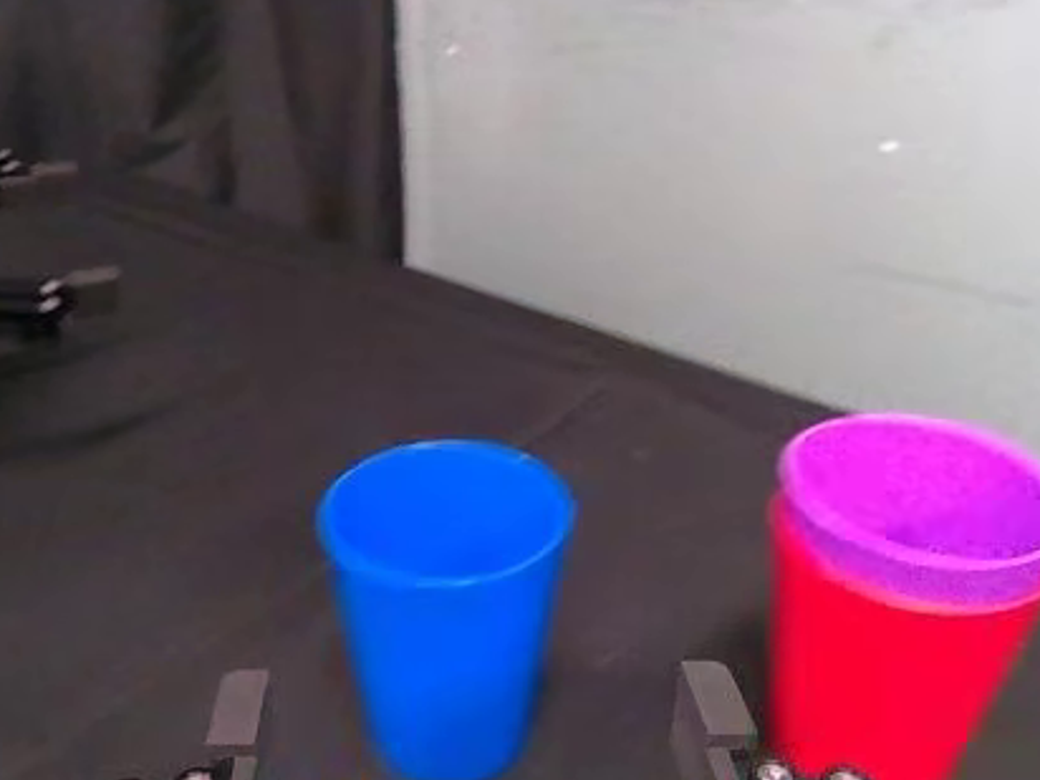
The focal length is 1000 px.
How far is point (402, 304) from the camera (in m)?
0.576
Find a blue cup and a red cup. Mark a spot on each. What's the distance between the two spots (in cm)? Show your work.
Blue cup: at (445, 609), depth ≈ 23.5 cm
Red cup: at (894, 677), depth ≈ 23.1 cm
Difference in the image plane ≈ 10.6 cm
Depth difference = 23.5 − 23.1 = 0.4 cm
Total distance = √(difference in the image plane² + depth difference²) = √(10.6² + 0.4²) = 10.6 cm
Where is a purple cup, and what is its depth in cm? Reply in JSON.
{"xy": [925, 506], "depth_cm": 26.9}
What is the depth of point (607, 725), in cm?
29.8
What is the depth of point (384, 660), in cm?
25.3
